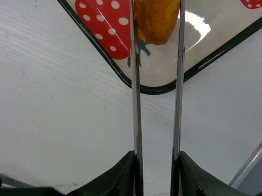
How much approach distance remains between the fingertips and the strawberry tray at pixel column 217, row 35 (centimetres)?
~12.8 cm

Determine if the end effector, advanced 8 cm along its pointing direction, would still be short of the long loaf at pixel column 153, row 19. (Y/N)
N

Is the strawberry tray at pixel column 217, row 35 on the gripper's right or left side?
right

